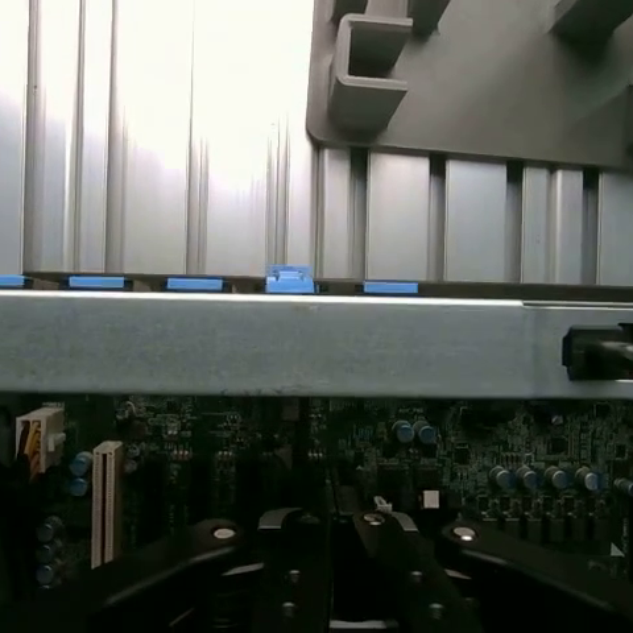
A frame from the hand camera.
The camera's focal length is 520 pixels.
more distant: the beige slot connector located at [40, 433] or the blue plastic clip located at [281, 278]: The beige slot connector
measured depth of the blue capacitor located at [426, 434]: 23.4 cm
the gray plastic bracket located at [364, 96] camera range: 22.6 cm
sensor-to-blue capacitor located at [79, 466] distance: 22.7 cm
